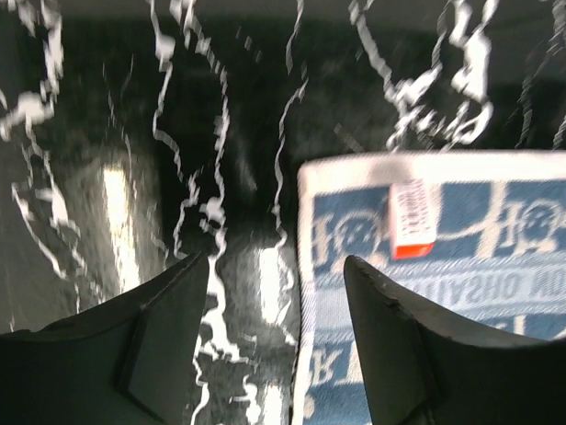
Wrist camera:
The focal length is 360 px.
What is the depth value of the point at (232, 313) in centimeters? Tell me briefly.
Close to 18.2 cm.

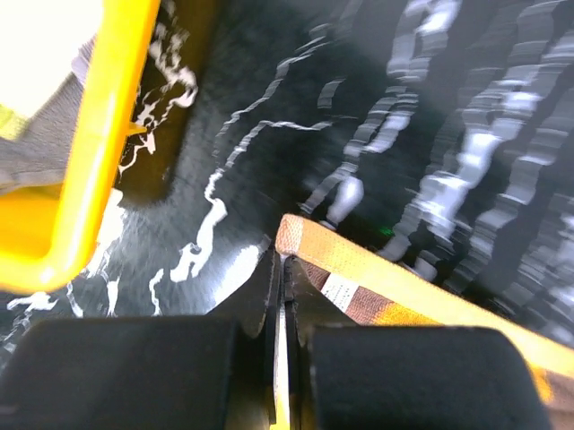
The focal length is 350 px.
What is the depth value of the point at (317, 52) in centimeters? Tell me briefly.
Close to 17.2 cm.

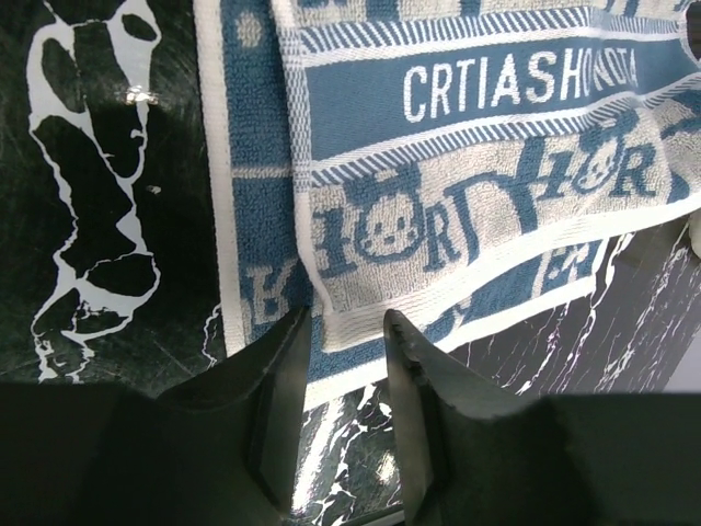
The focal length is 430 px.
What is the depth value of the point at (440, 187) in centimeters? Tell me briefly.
Close to 15.6 cm.

